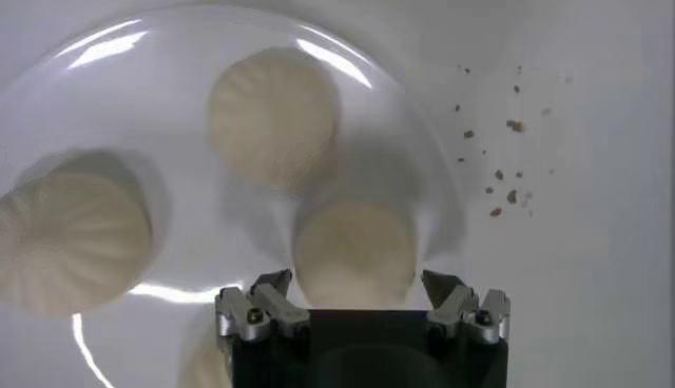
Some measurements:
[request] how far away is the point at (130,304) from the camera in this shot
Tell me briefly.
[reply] About 22.5 cm from the camera.
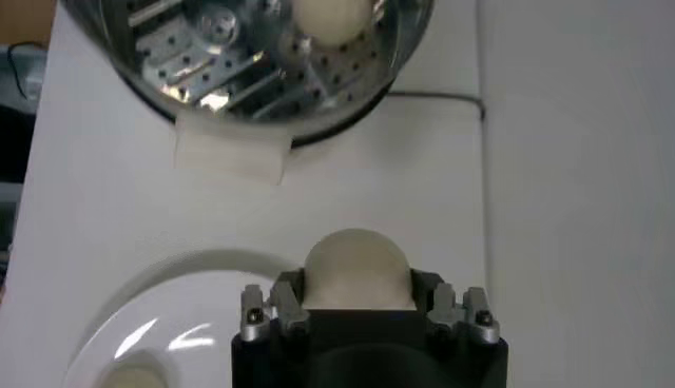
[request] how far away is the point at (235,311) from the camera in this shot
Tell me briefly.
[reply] About 42.7 cm from the camera.
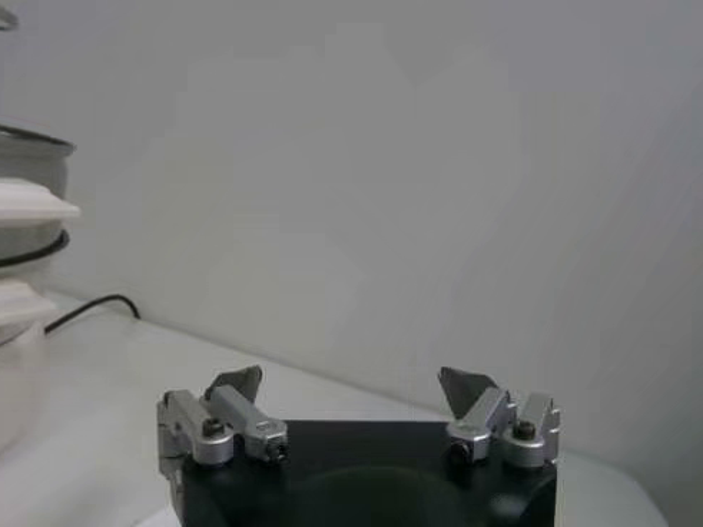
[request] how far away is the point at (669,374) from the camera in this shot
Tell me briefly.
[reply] About 49.3 cm from the camera.
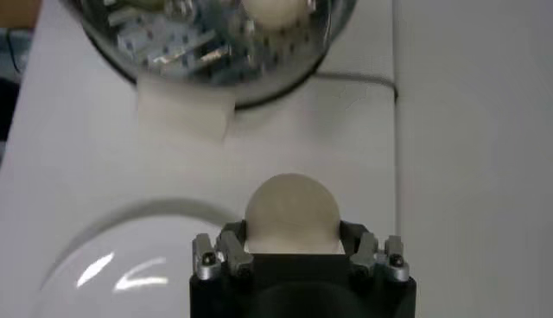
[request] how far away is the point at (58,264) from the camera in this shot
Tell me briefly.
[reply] About 37.8 cm from the camera.
